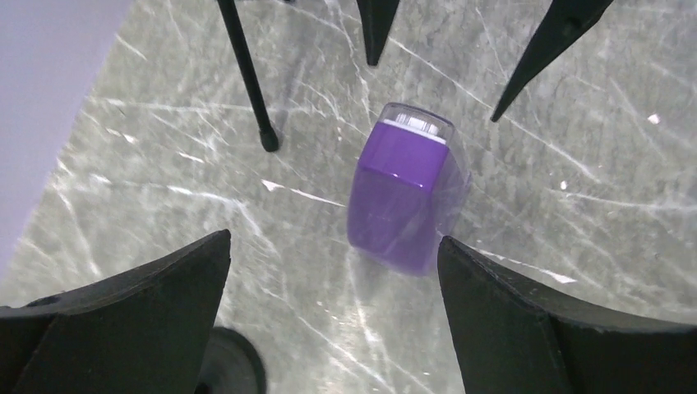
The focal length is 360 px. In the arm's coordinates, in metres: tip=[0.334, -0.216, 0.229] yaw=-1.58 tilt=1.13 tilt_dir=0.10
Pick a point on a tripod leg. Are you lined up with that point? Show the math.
Tripod leg: at (242, 51)
Where the gripper would land, going straight down: (386, 264)
Gap right in the picture ≈ -0.113 m
Gap up in the picture ≈ 0.179 m
Picture right, in the arm's axes = (cos(yaw), sin(yaw)) = (cos(-1.58), sin(-1.58)) = (-0.009, -1.000)
Picture up, in the arm's axes = (-sin(yaw), cos(yaw)) = (1.000, -0.009)
Move = gap right * picture right + gap up * picture up = -0.113 * (-0.009, -1.000) + 0.179 * (1.000, -0.009) = (0.180, 0.111) m
Goal = tip + move = (0.334, -0.216) + (0.180, 0.111) = (0.514, -0.105) m
Distance to move = sqrt(0.180^2 + 0.111^2) = 0.211 m
Lined up (within 0.02 m)? 0.211 >= 0.02, so no
